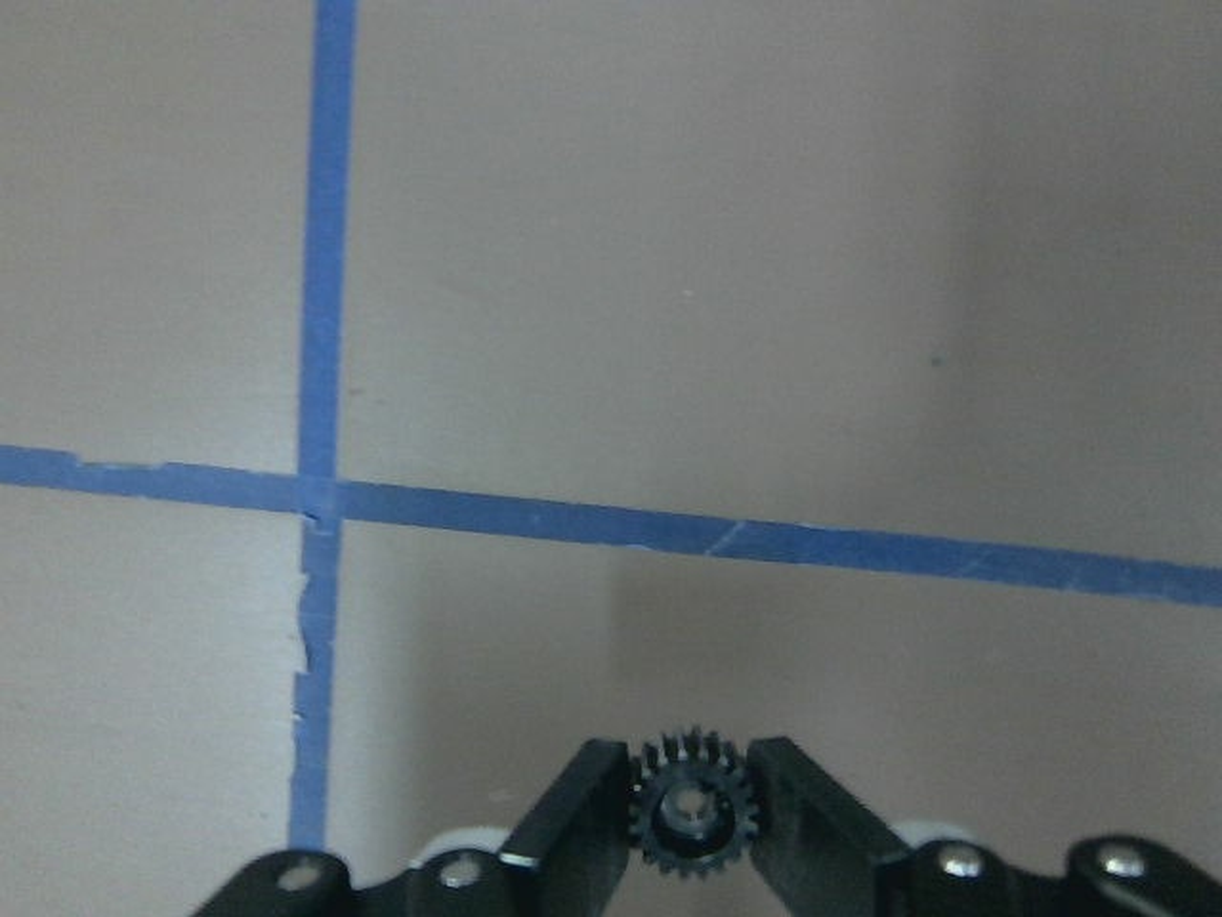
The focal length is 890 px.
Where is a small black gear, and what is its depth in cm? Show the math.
Location: (690, 778)
Endpoints: (695, 728), (695, 874)
Apparent size = 874 - 728 = 146 px
True size: about 2.3 cm
Distance from the camera = focal length * true size / apparent size = 890 * 2.3 / 146 = 14.0 cm
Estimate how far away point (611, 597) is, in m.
0.229
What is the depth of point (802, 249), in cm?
21.9
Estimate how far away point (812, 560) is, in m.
0.226
